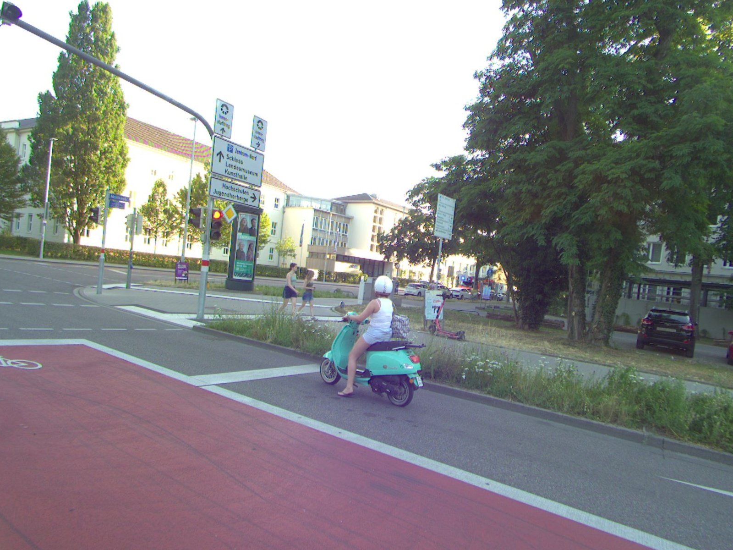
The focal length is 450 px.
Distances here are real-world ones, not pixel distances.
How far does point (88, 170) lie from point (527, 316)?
118 feet

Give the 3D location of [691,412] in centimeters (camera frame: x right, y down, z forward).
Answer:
(420, 171, 579)

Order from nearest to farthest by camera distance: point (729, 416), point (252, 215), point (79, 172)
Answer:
1. point (729, 416)
2. point (252, 215)
3. point (79, 172)

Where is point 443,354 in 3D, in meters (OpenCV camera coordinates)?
(1.35, 1.34, 7.90)

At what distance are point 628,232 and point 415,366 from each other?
11679 mm

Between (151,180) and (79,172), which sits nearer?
(79,172)

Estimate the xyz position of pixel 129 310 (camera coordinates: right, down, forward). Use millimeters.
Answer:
(-6867, 982, 13142)

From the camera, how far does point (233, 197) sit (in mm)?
12915

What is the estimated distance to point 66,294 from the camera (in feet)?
49.4

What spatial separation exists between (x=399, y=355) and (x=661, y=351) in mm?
16146

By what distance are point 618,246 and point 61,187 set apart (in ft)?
133

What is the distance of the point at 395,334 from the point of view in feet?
21.4

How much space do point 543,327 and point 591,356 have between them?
470 inches

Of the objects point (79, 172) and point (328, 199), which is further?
point (328, 199)

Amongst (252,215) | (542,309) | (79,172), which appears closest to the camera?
(542,309)

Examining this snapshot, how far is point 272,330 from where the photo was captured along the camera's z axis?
10.0 meters

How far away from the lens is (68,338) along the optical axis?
25.7ft

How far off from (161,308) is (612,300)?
1466 centimetres

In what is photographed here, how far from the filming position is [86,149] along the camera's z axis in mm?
37104

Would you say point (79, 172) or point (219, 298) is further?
point (79, 172)

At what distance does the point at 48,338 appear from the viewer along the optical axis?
25.3 ft

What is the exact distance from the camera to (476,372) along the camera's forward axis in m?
7.80

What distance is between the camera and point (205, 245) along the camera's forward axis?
168 feet
